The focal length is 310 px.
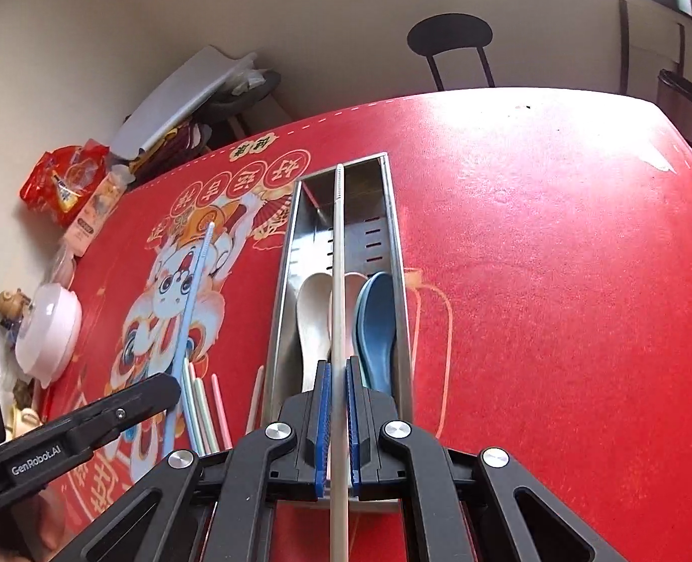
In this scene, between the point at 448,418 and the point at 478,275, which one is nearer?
the point at 448,418

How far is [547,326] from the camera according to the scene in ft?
0.600

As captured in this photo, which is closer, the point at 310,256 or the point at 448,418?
the point at 448,418

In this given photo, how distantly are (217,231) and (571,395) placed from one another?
41.9 cm

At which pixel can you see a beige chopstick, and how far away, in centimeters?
[338,314], 13.6 centimeters

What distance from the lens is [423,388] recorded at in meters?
0.195

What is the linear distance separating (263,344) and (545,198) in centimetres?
28.9

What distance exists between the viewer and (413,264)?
0.821ft

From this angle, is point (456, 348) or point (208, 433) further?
point (208, 433)

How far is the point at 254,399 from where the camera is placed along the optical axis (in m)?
0.225

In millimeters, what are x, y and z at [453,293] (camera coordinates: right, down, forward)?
(80, 9, 223)

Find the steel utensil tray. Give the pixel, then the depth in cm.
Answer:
[286, 274], 23.8 cm

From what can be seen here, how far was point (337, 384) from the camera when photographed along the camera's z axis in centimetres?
11.5

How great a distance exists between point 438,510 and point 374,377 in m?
0.141

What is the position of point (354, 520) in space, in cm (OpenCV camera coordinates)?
(0.7, 15.6, 15.9)

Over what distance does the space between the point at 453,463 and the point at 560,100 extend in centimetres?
46.8

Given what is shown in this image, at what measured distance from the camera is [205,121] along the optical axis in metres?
0.885

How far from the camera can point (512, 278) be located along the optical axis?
8.33 inches

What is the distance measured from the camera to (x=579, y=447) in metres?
0.132
